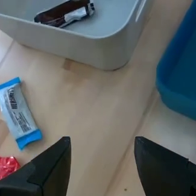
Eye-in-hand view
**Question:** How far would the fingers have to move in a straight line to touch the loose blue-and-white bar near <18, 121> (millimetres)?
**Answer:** 153 millimetres

